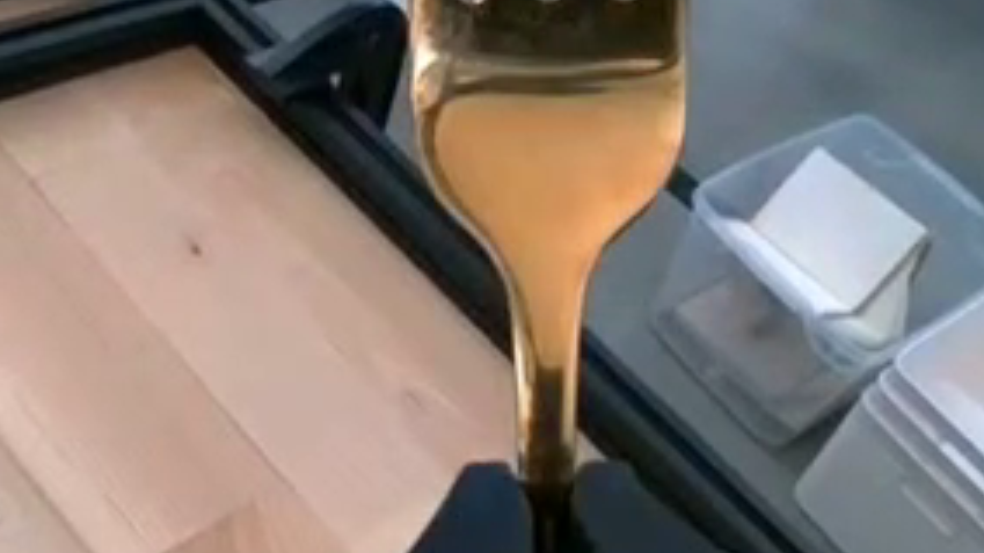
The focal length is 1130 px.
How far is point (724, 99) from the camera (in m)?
2.296
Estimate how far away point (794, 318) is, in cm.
154.8
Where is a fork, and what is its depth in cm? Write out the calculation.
Position in the image: (547, 67)
Edge pixels: (418, 135), (679, 135)
Size in the image = 679 - 418 = 261 px
Actual size: about 2.4 cm
Depth = focal length * actual size / size in the image = 1130 * 2.4 / 261 = 10.4 cm
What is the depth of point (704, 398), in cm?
171.0
